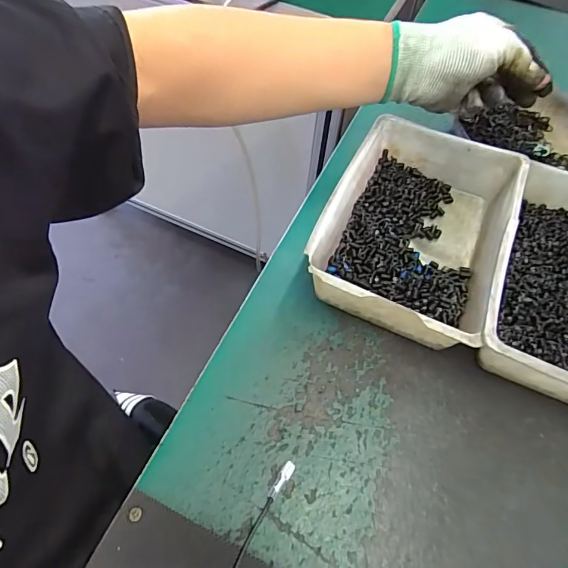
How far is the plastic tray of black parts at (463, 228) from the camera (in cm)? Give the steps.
Endpoints: (448, 134), (387, 330)
Actual size: about 17.4 cm
Apparent size = sqrt((448 - 387)^2 + (330 - 134)^2) = 205 px
Focal length: about 440 px
Depth = focal length * actual size / apparent size = 440 * 17.4 / 205 = 37.3 cm
